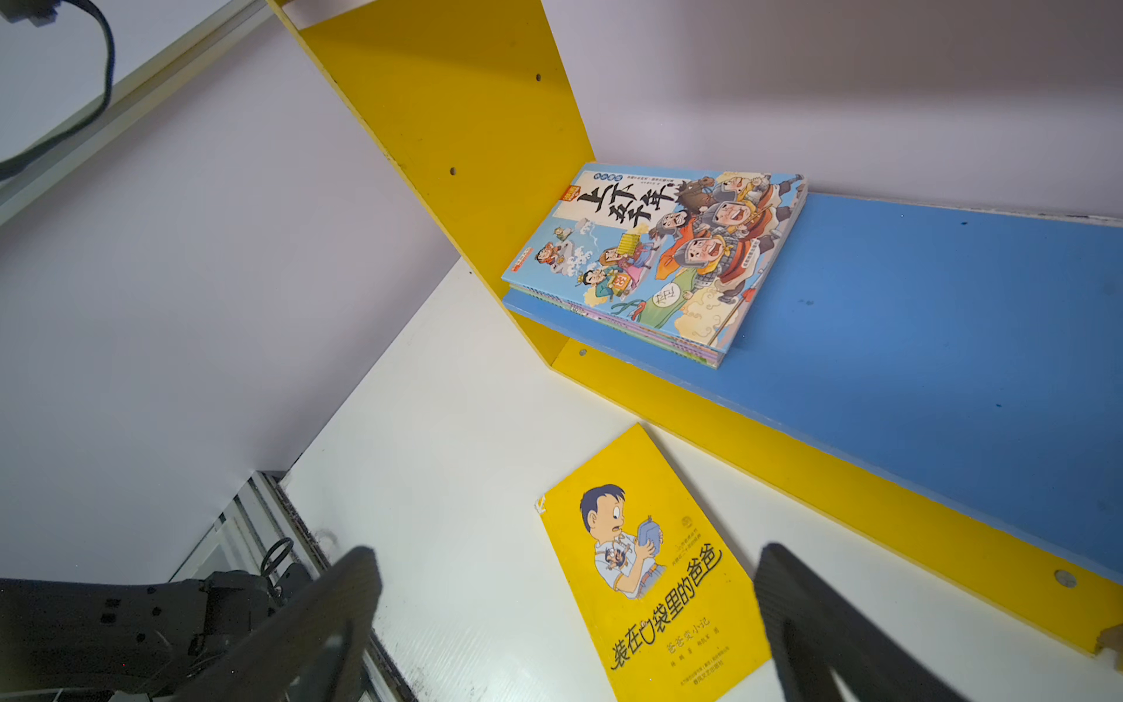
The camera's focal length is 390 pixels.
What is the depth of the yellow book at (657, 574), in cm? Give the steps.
Physical size ~ 14.3 cm
Edges: (587, 625), (717, 532)
Apparent size = sqrt((717 - 587)**2 + (625 - 532)**2) = 160 px
Distance from the camera = focal length * physical size / apparent size = 390 * 14.3 / 160 = 34.9 cm
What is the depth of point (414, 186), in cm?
32.2
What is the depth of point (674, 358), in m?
0.315
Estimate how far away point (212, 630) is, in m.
0.363
